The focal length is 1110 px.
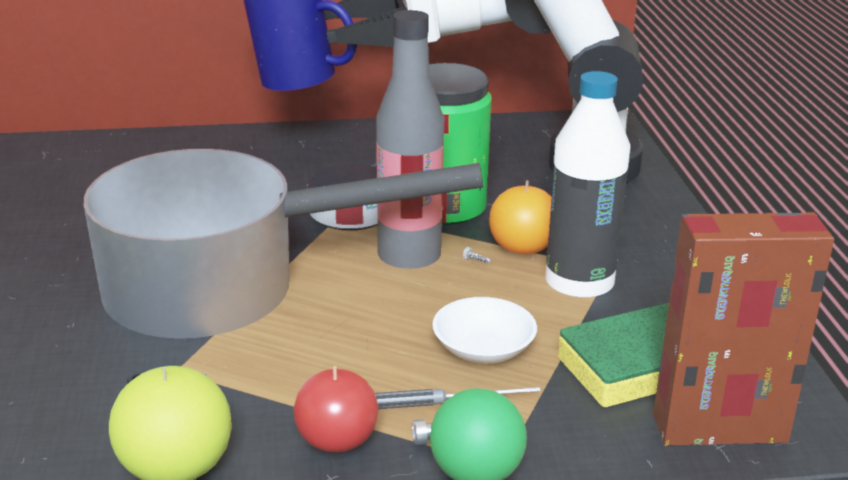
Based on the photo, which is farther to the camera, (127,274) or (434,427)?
(127,274)

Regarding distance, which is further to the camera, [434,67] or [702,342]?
[434,67]

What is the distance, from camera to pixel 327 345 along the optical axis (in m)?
0.919

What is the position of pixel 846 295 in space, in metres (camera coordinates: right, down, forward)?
(0.984, 0.129, 2.598)

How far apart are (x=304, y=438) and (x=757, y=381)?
0.323 meters

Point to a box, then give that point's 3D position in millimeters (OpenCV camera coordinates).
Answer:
(739, 326), at (216, 59, 765)

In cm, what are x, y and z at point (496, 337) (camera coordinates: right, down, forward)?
(6.0, 8.1, 92.5)

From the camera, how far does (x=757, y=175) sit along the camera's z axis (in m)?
3.143

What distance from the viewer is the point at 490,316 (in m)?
0.939

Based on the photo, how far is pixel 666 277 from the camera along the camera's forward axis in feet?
3.346

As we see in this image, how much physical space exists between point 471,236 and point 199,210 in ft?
0.854

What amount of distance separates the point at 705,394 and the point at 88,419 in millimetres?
453

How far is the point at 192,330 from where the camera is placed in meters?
0.921

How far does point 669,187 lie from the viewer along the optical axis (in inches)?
46.40

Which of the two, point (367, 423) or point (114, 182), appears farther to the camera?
point (114, 182)

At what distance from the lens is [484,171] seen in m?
1.091

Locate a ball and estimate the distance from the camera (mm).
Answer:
(478, 435), 736 mm

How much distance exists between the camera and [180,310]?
0.910 metres

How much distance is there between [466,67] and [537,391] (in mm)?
362
